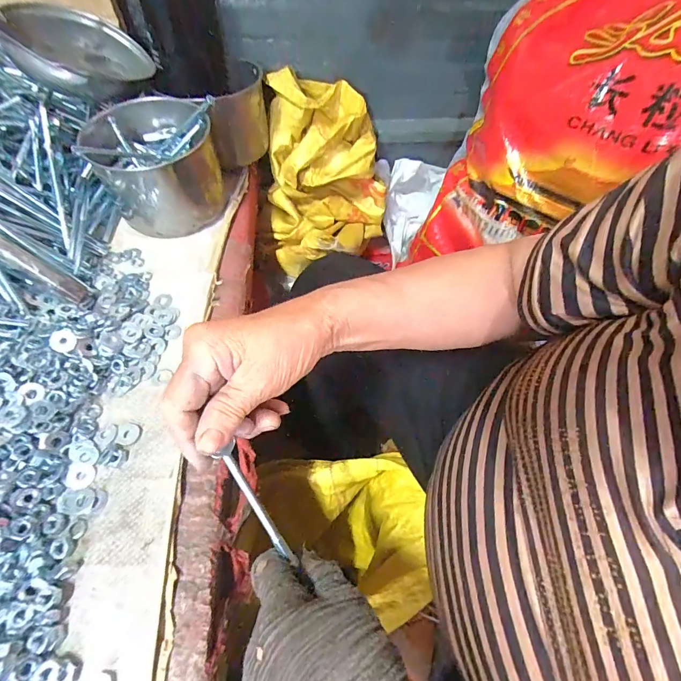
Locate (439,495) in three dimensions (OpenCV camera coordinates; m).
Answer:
(0.096, 0.149, 0.370)

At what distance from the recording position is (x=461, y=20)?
0.504 meters

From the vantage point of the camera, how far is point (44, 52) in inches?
16.22

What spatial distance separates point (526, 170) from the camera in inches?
16.69

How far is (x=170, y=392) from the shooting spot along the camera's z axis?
229 millimetres

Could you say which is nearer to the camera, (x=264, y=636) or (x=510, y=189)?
(x=264, y=636)

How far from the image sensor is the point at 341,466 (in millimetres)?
461

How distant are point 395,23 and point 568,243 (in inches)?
17.41

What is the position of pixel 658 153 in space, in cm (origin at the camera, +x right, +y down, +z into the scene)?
(29.1, -17.2, 35.0)

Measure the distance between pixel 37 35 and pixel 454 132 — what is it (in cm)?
55.8

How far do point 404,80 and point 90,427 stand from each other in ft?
2.058

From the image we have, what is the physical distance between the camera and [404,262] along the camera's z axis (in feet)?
2.110

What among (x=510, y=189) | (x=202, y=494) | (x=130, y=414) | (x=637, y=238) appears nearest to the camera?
(x=637, y=238)

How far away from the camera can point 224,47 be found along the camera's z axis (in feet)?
1.576

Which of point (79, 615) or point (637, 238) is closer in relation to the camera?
point (637, 238)

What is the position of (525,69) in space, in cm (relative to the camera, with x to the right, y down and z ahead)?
(20.4, -29.8, 42.2)

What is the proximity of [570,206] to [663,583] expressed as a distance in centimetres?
36.3

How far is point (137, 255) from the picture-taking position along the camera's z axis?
1.433ft

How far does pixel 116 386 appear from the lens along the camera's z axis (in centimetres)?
34.6

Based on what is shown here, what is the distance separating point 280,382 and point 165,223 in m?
0.301

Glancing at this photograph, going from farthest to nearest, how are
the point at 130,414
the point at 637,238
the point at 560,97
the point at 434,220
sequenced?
the point at 434,220 → the point at 560,97 → the point at 130,414 → the point at 637,238

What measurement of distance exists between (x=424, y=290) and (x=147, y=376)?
26.2 centimetres

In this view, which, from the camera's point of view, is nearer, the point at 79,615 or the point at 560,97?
the point at 79,615
